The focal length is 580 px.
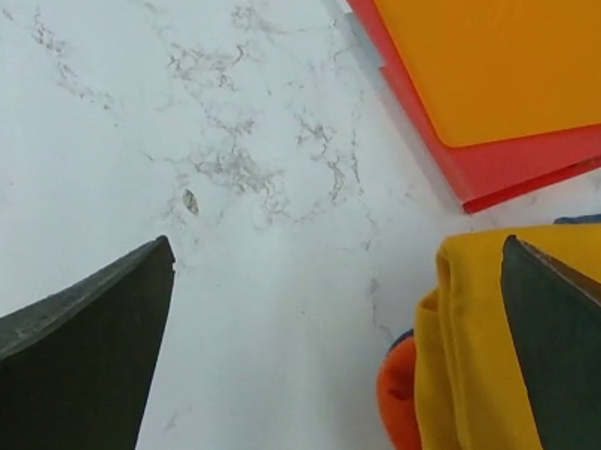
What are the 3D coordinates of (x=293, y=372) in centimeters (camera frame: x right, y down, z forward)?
(-0.2, 5.8, 23.9)

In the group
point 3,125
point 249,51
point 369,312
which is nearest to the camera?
point 369,312

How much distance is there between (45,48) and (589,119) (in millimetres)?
286

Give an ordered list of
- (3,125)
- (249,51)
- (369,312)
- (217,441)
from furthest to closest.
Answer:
(249,51)
(3,125)
(369,312)
(217,441)

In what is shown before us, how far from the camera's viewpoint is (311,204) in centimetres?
27.5

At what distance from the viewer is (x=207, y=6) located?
32.8 centimetres

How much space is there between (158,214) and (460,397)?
15.4 cm

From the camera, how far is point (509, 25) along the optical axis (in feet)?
1.033

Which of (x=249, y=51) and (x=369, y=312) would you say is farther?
(x=249, y=51)

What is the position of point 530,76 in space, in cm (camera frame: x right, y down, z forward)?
(12.3, -7.9, 29.8)

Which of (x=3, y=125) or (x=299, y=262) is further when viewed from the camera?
(x=3, y=125)

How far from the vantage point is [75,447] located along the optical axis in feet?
0.336

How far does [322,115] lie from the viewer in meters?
0.299

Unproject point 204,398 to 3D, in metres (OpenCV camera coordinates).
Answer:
(-0.036, 0.066, 0.232)

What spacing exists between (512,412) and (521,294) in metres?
0.054

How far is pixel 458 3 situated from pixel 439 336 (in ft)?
0.698

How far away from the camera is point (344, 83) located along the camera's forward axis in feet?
1.017

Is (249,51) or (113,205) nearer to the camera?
(113,205)

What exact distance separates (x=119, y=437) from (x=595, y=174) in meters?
0.268

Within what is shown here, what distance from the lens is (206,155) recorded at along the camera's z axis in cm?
28.2

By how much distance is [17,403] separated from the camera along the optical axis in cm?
8.5

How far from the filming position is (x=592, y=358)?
0.096 metres

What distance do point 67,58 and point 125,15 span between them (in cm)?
4.2
